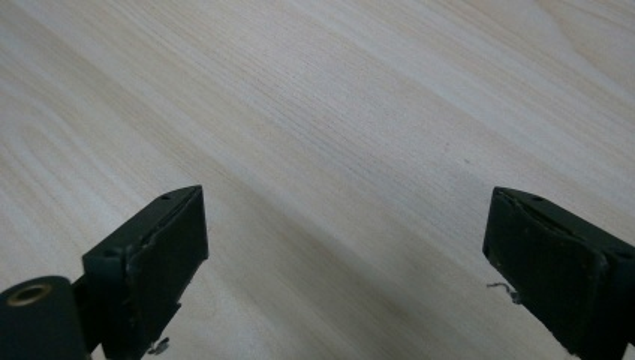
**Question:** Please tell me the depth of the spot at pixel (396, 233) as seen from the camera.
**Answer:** 0.128 m.

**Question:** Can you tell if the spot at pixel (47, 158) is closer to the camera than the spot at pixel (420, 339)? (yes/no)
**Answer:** No.

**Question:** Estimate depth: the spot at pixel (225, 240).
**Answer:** 0.132 m.

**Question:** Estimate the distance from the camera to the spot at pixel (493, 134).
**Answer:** 0.135 m.

